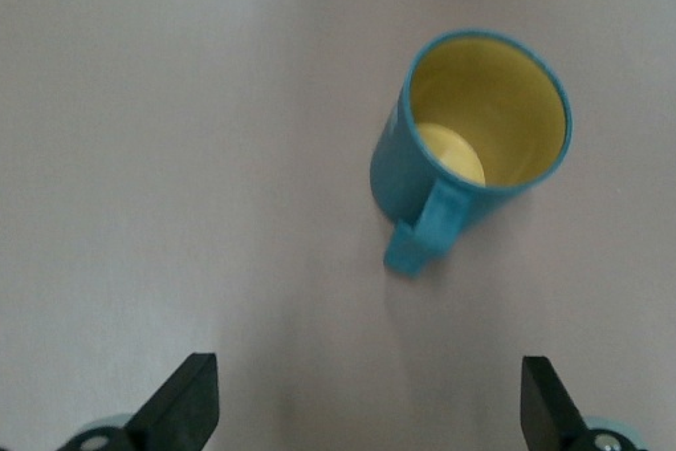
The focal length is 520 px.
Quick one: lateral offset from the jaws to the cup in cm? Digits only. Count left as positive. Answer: -5.5
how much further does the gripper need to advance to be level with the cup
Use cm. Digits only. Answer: 14.1
